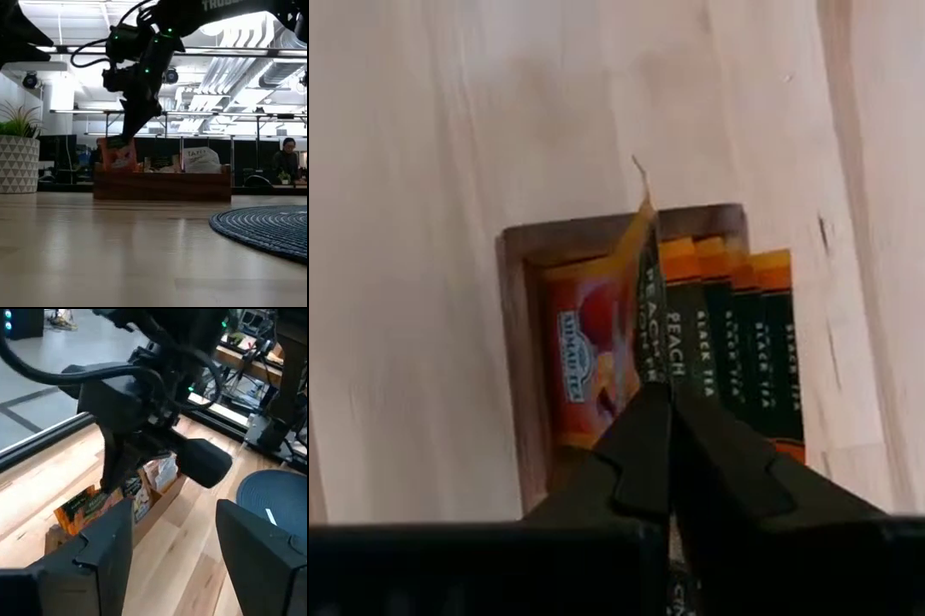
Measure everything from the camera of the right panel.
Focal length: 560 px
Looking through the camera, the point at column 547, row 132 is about 8.8 inches away.
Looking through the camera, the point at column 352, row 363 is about 8.6 inches away.
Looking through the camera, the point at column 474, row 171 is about 8.7 inches away.
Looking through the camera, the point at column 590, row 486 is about 2.6 inches away.
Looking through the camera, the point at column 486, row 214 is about 8.7 inches away.
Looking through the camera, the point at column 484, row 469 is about 8.6 inches away.
